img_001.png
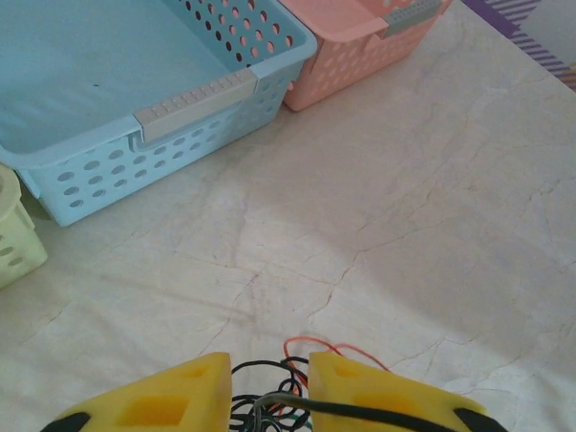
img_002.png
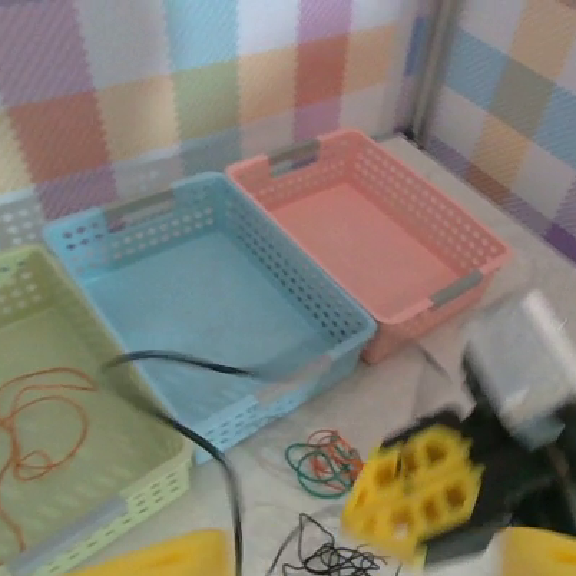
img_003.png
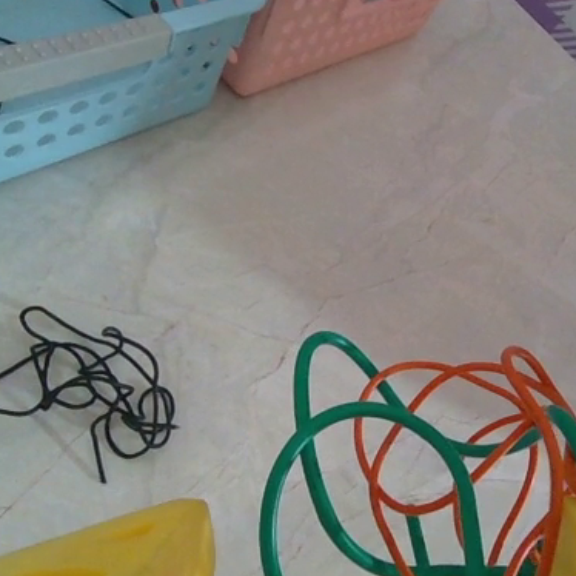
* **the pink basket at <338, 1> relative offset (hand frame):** 2.1 centimeters left, then 7.6 centimeters up, then 30.9 centimeters forward
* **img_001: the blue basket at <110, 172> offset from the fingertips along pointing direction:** 14.8 centimeters
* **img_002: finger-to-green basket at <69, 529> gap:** 36.6 centimeters
